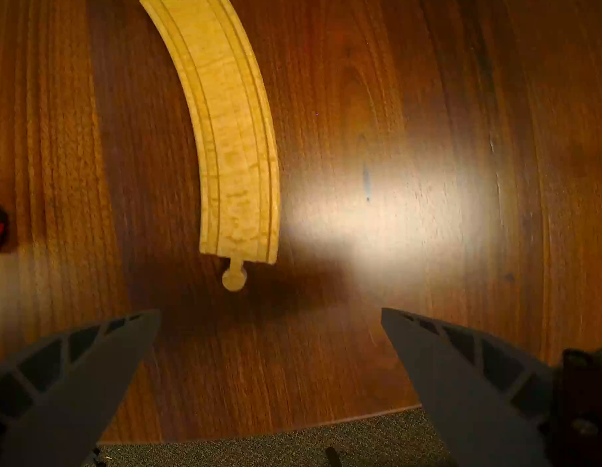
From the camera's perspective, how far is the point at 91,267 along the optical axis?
0.169 meters

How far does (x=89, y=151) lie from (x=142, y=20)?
0.080 metres

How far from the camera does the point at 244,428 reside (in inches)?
7.19

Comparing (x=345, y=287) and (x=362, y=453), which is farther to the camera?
(x=362, y=453)

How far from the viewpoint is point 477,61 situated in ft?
0.566

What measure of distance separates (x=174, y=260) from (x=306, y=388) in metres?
0.105

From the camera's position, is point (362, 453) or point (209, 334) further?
point (362, 453)

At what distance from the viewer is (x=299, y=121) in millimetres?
170

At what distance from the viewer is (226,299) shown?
17.5 cm

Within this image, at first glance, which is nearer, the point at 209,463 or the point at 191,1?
the point at 191,1

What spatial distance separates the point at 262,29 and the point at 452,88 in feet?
0.358

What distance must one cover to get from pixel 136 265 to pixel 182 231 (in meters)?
0.033

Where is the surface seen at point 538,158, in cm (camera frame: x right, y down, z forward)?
(14.0, -4.3, 17.9)

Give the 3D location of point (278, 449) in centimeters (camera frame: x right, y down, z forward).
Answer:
(-6.7, 72.6, 102.6)

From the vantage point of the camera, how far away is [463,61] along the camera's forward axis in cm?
17.2

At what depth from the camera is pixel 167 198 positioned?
169 mm

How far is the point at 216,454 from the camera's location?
39.95 inches

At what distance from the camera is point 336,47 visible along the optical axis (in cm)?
16.8

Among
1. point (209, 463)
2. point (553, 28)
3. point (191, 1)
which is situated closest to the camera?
point (191, 1)

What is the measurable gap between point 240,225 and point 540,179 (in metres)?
0.174

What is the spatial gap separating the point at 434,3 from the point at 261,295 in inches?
7.58

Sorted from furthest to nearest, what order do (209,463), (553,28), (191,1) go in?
(209,463), (553,28), (191,1)

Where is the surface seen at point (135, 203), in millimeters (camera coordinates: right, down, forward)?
(-90, -16, 168)
